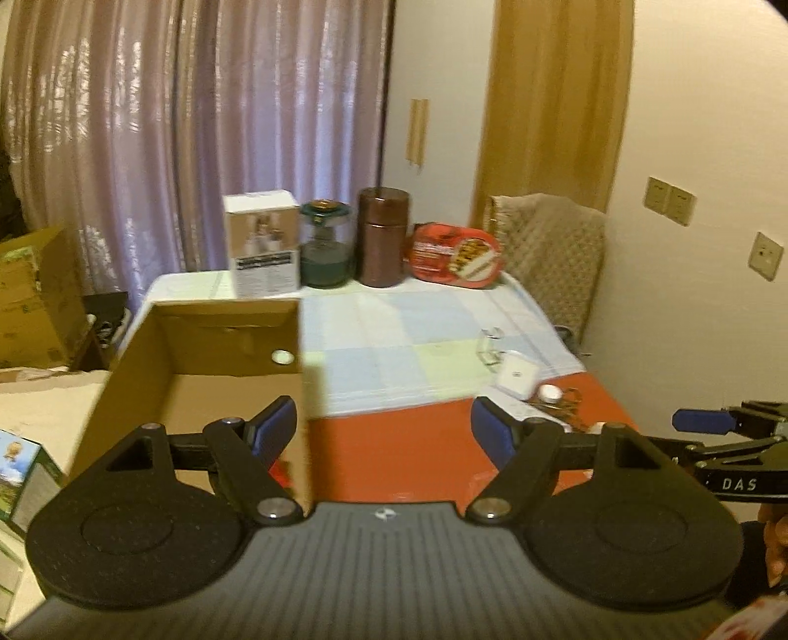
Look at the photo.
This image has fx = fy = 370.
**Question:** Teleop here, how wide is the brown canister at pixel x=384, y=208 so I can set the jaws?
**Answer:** 9.8 centimeters

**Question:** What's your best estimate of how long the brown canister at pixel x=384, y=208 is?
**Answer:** 20.5 centimeters

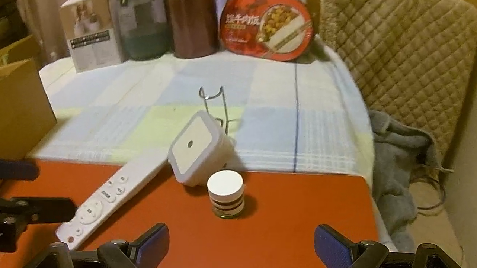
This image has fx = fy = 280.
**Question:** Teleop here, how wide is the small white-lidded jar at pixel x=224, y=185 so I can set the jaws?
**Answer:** 3.0 centimeters

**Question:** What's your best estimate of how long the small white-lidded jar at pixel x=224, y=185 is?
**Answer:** 4.3 centimeters

